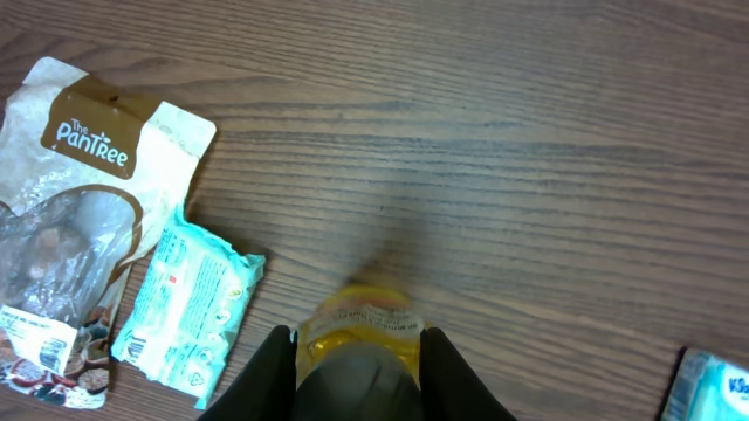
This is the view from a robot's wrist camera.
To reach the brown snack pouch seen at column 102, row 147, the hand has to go left.
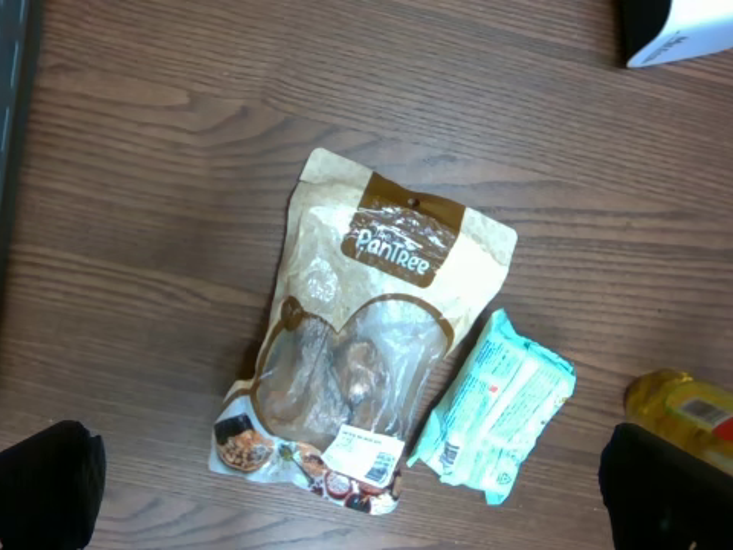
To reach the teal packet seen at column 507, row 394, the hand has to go right.
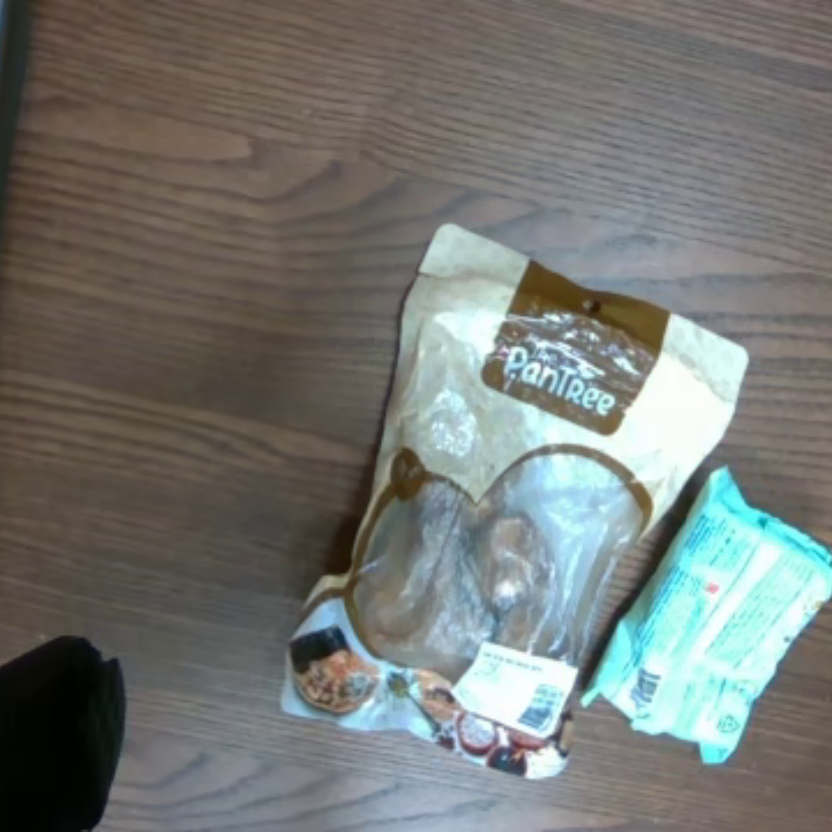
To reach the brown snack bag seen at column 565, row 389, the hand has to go right.
